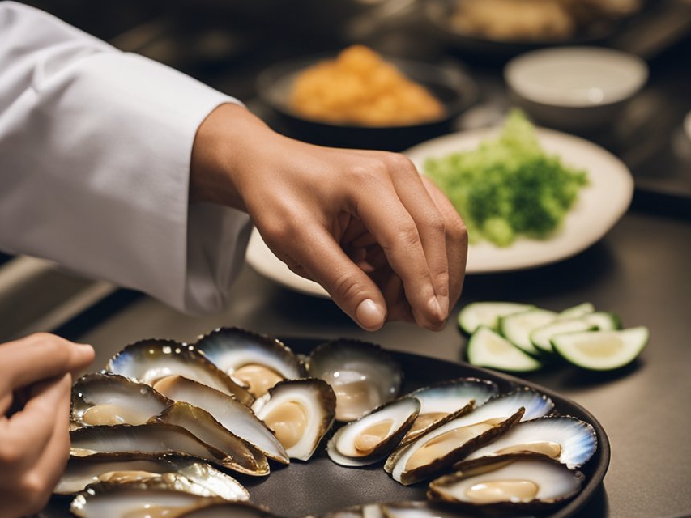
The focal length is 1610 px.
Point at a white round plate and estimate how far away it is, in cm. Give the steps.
Location: (523, 252)
Edges: (251, 264), (633, 184)
Span in pixels = √((633 - 251)² + (264 - 184)²) = 390 px
Real span ≈ 30.0 cm
Depth = focal length × real span / span in pixels = 1610 × 30.0 / 390 = 123.8 cm
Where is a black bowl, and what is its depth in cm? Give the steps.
Location: (368, 136)
Edges: (268, 106), (476, 99)
Span in pixels = √((476 - 268)² + (106 - 99)²) = 208 px
Real span ≈ 18.6 cm
Depth = focal length × real span / span in pixels = 1610 × 18.6 / 208 = 144.0 cm
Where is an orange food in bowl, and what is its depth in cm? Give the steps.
Location: (361, 91)
Edges: (294, 84), (442, 105)
Span in pixels = √((442 - 294)² + (105 - 84)²) = 149 px
Real span ≈ 13.3 cm
Depth = focal length × real span / span in pixels = 1610 × 13.3 / 149 = 143.7 cm
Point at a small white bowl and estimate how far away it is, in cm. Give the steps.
Location: (575, 85)
Edges: (508, 86), (644, 82)
Span in pixels = √((644 - 508)² + (86 - 82)²) = 136 px
Real span ≈ 12.7 cm
Depth = focal length × real span / span in pixels = 1610 × 12.7 / 136 = 150.3 cm
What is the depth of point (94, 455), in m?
0.95
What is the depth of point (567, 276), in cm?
121.0
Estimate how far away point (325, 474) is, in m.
0.98
